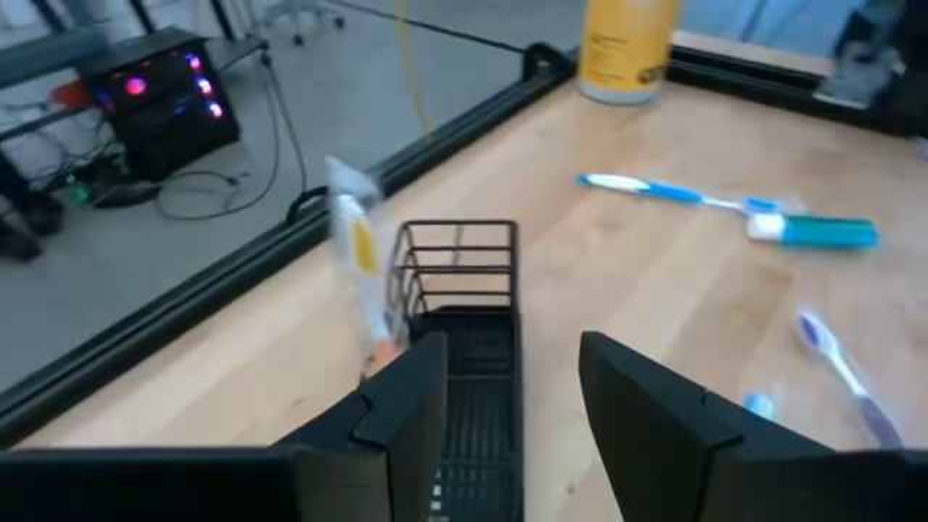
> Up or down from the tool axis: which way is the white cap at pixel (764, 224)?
down
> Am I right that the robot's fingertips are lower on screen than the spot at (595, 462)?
no
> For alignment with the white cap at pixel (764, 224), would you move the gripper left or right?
right
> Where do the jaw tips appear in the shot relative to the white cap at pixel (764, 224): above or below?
below
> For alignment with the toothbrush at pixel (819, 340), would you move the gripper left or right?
right
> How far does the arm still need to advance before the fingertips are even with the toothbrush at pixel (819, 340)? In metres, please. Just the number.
0.191
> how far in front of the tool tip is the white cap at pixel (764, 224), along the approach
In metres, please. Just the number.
0.296
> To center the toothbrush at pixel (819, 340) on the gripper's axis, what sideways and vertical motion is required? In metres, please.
0.234 right, 0.104 down
